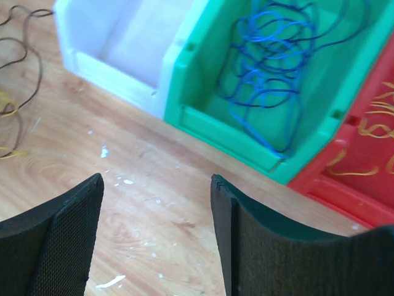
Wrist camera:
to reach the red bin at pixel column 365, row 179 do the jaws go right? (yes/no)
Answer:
yes
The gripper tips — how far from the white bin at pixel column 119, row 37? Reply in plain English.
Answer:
Straight-line range from the fingertips to the white bin at pixel column 119, row 37: 20.7 centimetres.
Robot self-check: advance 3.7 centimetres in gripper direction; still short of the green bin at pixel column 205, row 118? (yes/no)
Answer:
yes
